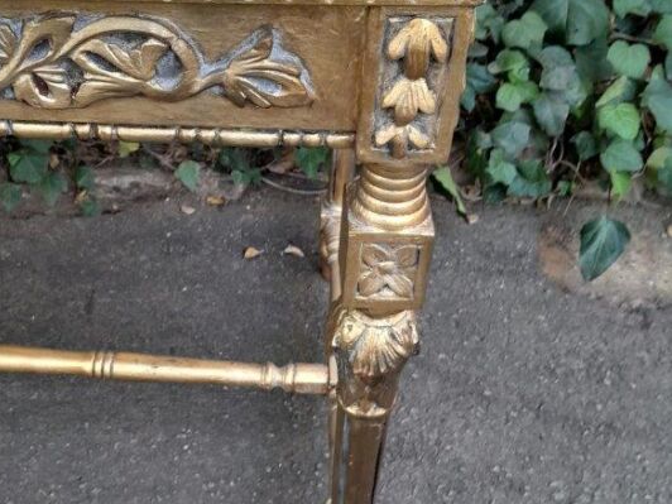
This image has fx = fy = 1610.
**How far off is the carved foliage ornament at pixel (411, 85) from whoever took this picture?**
4.8 ft

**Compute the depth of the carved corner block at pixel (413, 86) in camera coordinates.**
4.8 ft

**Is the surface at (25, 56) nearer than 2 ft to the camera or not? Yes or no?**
no

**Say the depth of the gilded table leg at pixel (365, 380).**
5.5 ft

